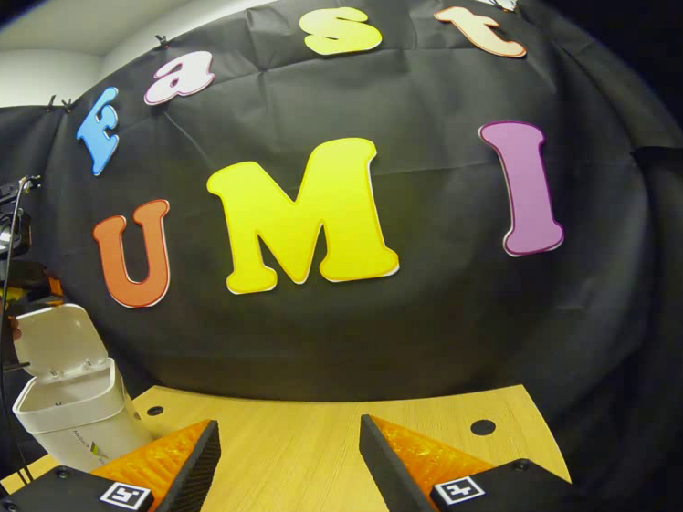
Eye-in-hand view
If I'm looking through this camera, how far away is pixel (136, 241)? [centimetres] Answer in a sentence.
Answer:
The camera sees pixel (136, 241) at a depth of 62.0 centimetres.
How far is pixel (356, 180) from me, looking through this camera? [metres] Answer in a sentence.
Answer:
From the lens, pixel (356, 180) is about 0.533 metres away.
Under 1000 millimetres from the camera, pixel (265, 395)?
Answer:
Yes.
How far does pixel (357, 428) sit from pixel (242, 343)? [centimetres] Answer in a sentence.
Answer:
Pixel (357, 428) lies at a distance from pixel (242, 343) of about 34.5 centimetres.
